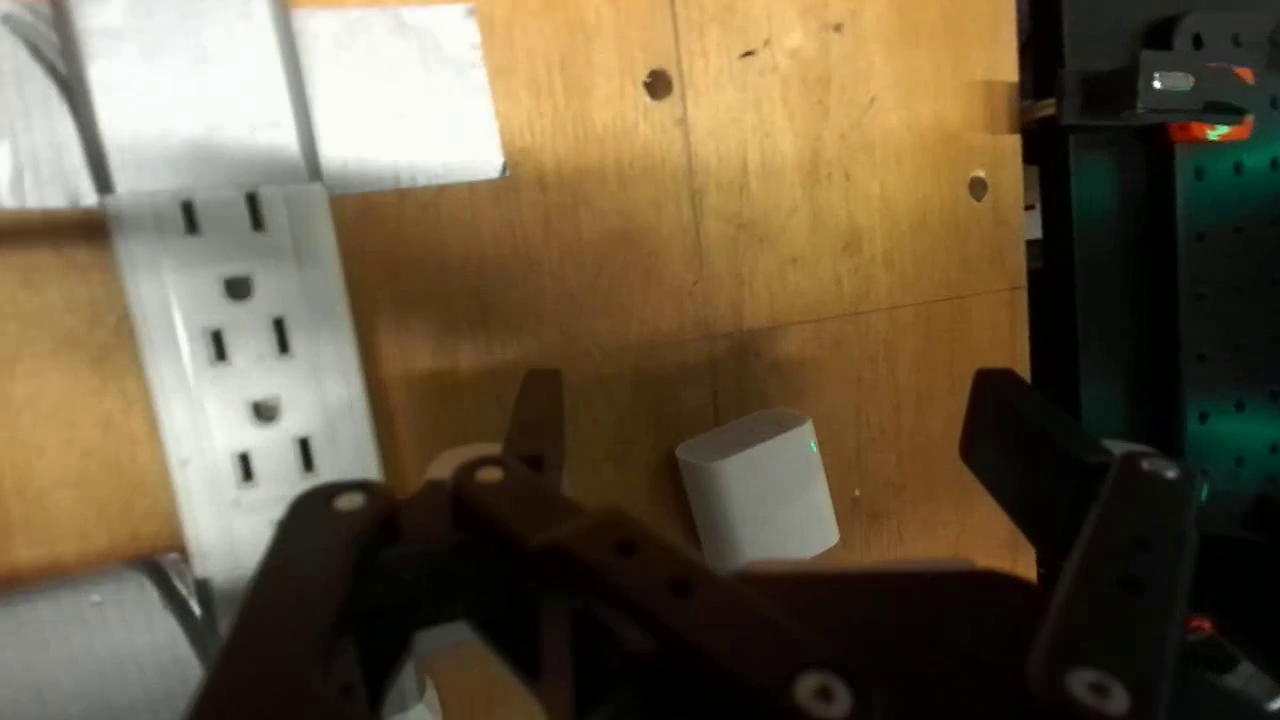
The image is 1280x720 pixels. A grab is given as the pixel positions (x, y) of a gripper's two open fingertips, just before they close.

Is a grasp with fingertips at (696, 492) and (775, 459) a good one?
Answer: No

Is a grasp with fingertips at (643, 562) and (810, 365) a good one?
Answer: Yes

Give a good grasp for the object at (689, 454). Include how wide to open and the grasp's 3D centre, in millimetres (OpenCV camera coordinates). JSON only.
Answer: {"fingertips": [[701, 567], [784, 375]], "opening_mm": 70, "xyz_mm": [33, 36, 247]}

